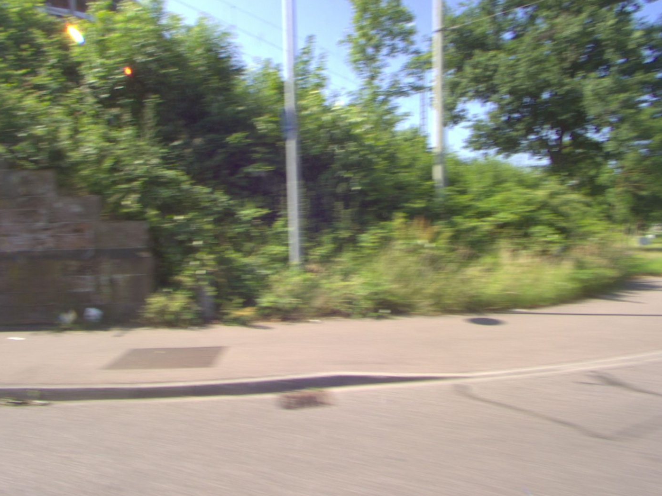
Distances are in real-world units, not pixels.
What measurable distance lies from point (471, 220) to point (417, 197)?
6.98 ft

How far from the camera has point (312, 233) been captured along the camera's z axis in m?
9.52

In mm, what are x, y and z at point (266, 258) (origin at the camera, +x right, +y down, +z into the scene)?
(-1225, 189, 8704)

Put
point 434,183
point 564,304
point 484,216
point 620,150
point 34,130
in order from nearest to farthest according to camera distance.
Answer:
point 34,130, point 564,304, point 484,216, point 434,183, point 620,150

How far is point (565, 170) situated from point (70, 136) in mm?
31513

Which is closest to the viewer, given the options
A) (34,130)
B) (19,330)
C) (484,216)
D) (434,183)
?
(19,330)

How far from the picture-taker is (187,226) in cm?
834

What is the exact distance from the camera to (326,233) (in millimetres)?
9748

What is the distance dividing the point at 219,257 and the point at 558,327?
224 inches

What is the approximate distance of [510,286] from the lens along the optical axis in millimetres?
9195

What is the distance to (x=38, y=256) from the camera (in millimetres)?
7501

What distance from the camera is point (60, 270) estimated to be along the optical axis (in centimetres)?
747

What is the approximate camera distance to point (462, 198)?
12.3 meters

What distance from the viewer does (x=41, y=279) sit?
7451 mm

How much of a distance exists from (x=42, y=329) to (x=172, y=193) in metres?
3.25

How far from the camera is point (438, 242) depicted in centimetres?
1006

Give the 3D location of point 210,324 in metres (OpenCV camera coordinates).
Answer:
(-1.97, 1.19, 7.49)

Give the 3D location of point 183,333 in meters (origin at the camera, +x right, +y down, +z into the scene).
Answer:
(-2.26, 1.26, 6.99)

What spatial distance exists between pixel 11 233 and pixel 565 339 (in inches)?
348

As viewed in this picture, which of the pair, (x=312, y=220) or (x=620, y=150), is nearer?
(x=312, y=220)

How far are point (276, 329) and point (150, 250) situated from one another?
99.9 inches

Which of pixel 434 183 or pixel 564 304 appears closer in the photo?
pixel 564 304
